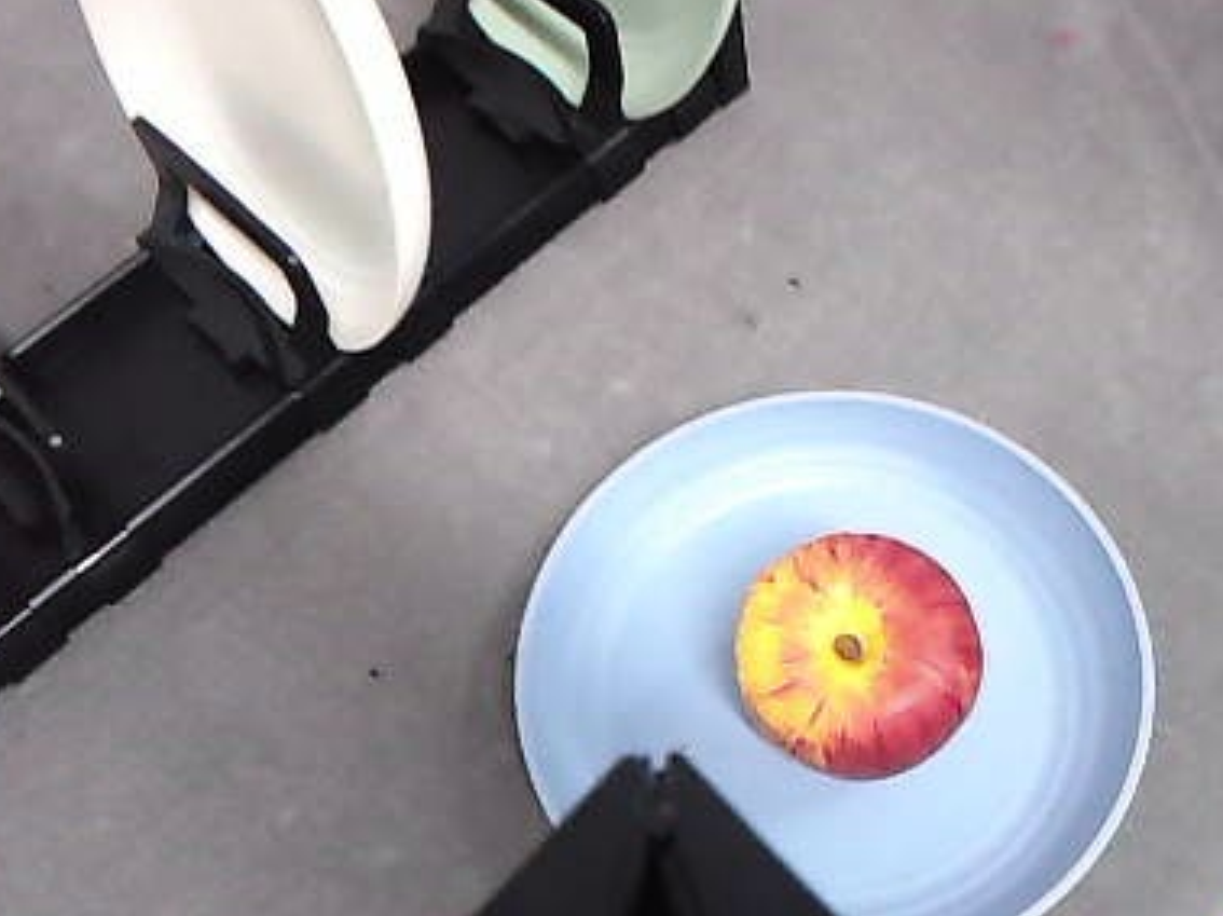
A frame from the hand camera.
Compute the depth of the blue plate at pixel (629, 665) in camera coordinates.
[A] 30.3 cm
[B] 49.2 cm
B
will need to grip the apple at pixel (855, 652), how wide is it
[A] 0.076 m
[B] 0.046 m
A
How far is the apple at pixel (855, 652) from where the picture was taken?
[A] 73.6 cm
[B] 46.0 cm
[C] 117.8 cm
B
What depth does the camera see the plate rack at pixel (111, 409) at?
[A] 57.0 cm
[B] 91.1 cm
A
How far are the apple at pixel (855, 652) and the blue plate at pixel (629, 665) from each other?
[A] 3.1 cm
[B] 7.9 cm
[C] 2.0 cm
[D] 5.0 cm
B
